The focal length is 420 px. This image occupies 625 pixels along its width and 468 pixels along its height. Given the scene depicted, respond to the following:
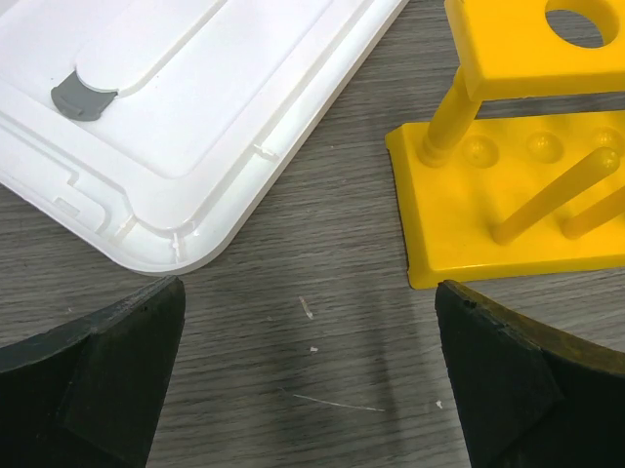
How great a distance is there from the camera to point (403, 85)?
22.2 centimetres

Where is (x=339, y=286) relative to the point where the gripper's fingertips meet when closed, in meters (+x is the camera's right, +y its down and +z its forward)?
(0.013, 0.004, 0.035)

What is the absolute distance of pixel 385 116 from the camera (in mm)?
215

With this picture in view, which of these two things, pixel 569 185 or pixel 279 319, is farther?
pixel 279 319

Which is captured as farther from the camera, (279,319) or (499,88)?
(279,319)

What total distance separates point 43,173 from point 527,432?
20.4cm

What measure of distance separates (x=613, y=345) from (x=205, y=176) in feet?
0.63

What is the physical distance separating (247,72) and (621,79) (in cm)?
16.2

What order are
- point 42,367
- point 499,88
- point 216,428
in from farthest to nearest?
point 216,428, point 499,88, point 42,367

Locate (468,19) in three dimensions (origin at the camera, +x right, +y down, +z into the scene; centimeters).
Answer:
(4.5, -6.3, 12.2)

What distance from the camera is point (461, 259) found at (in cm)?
17.5

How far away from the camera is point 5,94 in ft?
0.67

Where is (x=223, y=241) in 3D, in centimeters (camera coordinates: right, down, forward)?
(-3.7, 0.3, 17.4)

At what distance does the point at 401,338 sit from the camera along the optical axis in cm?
17.7

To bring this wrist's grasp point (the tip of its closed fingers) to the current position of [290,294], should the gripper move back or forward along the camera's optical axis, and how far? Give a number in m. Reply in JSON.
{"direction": "forward", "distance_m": 0.033}

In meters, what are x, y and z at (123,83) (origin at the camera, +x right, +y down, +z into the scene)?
(-0.095, -0.076, 0.212)

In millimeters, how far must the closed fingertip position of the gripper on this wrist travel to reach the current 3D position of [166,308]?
48

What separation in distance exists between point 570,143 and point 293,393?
17.0cm

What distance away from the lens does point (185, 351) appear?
0.17m

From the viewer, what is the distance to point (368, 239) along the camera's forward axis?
0.631 ft

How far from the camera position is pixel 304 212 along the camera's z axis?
7.72 inches

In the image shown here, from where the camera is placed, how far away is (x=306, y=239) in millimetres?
192

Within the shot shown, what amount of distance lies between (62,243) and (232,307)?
0.08m

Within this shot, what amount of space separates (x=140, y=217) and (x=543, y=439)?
0.16m

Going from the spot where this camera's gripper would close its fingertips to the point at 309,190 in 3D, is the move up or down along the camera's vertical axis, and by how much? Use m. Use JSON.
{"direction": "up", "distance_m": 0.039}

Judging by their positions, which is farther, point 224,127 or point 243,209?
point 224,127

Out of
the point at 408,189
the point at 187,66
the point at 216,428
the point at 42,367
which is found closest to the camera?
the point at 42,367
